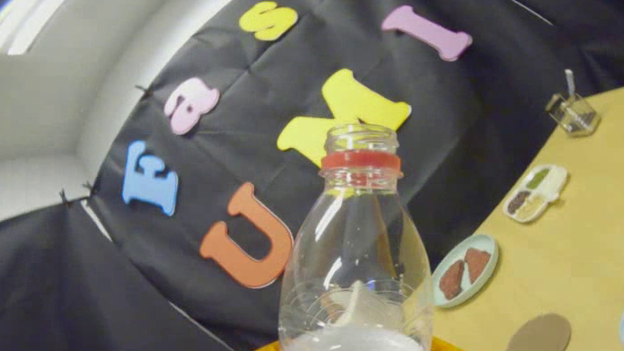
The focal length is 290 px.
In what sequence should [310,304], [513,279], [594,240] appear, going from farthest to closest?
[513,279]
[594,240]
[310,304]

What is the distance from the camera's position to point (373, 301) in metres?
0.082

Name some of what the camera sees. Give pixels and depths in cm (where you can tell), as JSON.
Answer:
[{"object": "pale green plate", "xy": [467, 269], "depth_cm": 50.2}, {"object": "small clear container", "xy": [572, 111]}, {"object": "clear plastic bottle", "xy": [355, 311]}, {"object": "round brown coaster", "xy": [539, 342], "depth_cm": 21.7}, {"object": "white divided tray", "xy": [536, 193], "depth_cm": 50.0}]

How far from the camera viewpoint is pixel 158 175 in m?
1.067

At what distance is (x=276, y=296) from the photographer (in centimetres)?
86.6

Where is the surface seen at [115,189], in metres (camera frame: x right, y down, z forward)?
(-0.910, 0.027, 1.140)

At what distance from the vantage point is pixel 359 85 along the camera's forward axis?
0.865 meters

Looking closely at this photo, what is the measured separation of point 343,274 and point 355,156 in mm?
45

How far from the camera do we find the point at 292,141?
909 mm

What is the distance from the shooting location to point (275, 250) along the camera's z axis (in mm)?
878

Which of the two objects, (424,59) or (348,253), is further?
(424,59)

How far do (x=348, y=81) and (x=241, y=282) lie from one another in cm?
82.0

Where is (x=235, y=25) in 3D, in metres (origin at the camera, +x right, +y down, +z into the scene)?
(-0.333, -0.730, 1.051)

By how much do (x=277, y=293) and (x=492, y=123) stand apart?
89.2cm

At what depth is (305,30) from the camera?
953 millimetres

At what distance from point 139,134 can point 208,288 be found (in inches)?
31.60

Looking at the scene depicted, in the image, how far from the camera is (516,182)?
25.42 inches

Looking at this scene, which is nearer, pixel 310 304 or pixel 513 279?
pixel 310 304
